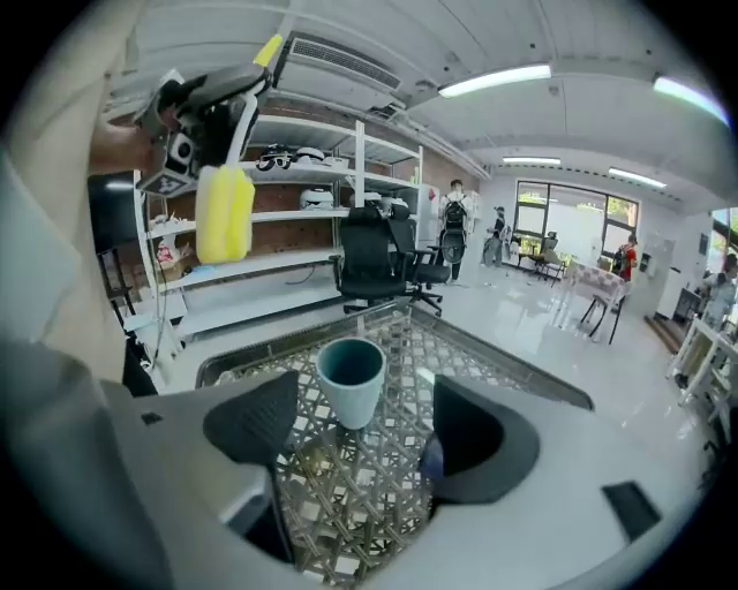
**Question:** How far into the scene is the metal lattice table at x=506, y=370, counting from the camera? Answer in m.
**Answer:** 0.325 m

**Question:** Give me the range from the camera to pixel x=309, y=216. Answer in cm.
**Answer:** 149.6 cm

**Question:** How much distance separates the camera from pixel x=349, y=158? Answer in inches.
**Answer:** 80.7 in

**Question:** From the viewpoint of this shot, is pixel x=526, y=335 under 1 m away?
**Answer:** No

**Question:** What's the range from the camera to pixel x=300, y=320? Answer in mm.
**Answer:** 1666 mm

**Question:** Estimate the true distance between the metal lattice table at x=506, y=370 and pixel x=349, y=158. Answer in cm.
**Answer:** 271.6 cm

